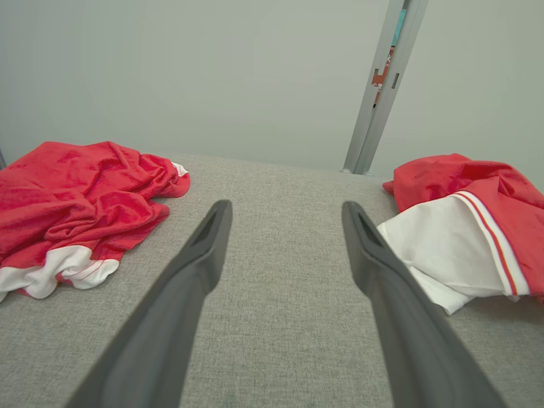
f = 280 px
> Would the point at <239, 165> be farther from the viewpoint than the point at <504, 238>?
yes
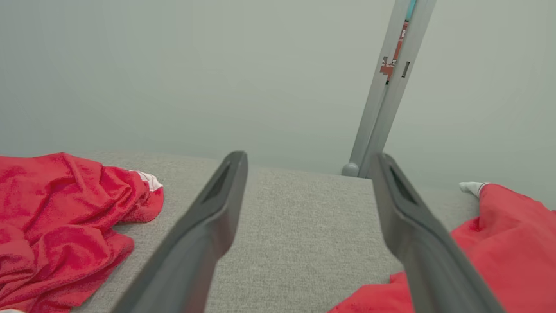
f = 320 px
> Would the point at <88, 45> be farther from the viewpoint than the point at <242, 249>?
yes
